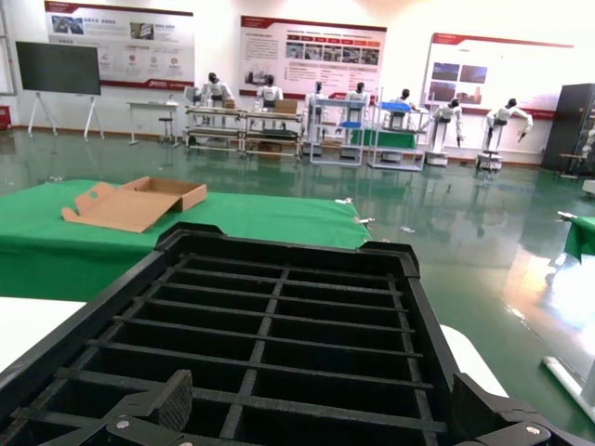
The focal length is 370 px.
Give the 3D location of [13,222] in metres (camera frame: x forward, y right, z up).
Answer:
(0.977, -0.776, 0.008)

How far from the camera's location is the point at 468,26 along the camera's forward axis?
7153mm

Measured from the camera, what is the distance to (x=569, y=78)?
7333mm

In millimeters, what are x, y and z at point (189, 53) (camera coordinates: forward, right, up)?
(7183, -2189, 3419)

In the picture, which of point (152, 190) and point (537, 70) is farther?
point (537, 70)

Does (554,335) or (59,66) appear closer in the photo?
(554,335)

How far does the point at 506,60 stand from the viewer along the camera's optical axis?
7.294m

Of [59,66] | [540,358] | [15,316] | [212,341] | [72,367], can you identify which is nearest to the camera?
[72,367]

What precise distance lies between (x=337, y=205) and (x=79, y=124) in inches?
307.87

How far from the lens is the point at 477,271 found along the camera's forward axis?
314.7cm

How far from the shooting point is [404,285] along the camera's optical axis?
44.2 cm

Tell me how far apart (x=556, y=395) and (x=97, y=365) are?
7.377ft

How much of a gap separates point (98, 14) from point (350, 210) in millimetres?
8069

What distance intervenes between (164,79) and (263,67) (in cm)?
203.0

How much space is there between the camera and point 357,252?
0.511 metres

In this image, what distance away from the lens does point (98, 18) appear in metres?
7.013

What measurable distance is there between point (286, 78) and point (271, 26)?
100.5 cm

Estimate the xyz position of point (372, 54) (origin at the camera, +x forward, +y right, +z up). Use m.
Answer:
(7.279, 1.464, 3.440)

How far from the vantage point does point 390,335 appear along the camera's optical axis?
361mm

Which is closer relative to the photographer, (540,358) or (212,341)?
(212,341)

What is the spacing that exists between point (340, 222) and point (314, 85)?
6.814 metres

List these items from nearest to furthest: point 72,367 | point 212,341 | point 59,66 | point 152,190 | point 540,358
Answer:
point 72,367 → point 212,341 → point 152,190 → point 540,358 → point 59,66

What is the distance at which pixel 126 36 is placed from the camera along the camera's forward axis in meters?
7.102
